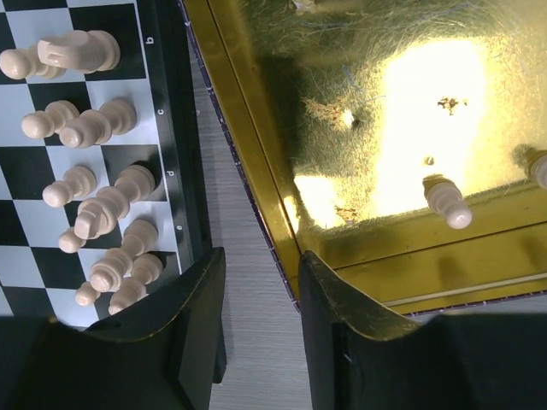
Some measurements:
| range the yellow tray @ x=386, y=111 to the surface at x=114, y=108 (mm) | 129 |
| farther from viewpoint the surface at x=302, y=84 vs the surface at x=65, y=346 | surface at x=302, y=84 |
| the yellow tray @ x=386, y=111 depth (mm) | 178 |
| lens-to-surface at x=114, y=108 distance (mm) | 171 |
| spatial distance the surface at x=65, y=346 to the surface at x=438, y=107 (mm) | 180 |
